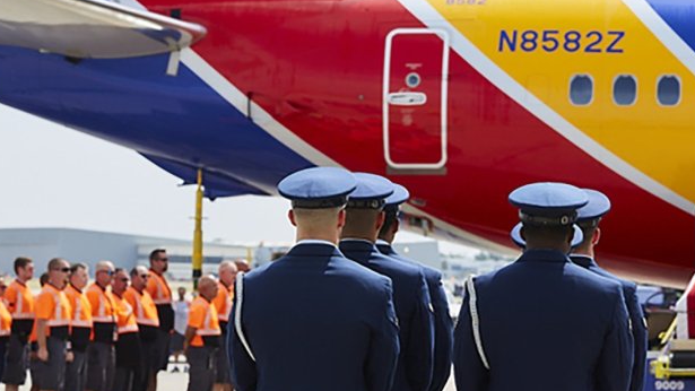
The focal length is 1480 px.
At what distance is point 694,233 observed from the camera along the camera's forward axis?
12954 mm

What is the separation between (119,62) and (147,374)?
3.09 meters

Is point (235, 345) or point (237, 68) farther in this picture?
point (237, 68)

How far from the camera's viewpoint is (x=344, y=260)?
493 centimetres

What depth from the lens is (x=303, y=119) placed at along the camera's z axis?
43.4 feet

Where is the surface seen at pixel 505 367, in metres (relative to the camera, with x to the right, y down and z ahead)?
(0.56, 0.61, 5.23)

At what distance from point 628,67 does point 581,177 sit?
1.04 m

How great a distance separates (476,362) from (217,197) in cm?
958

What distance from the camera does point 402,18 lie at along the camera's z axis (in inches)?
520

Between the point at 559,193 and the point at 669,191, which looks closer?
the point at 559,193

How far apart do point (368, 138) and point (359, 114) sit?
0.23 m

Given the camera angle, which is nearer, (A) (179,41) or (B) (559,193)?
(B) (559,193)

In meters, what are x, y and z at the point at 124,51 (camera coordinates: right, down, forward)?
(-2.02, -1.31, 13.44)

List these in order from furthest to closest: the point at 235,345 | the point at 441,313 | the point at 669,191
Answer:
the point at 669,191 > the point at 441,313 > the point at 235,345

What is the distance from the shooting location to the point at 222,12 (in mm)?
13622

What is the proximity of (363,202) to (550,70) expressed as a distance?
7304 millimetres

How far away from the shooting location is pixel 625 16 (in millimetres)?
12920

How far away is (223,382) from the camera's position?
1417 cm

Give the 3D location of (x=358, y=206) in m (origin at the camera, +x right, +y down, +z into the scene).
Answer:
(0.04, 0.04, 5.82)

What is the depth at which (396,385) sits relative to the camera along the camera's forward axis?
5676 millimetres

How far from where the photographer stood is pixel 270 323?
4897 millimetres

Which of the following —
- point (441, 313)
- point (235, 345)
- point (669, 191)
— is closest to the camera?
point (235, 345)

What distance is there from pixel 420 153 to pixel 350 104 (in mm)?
754
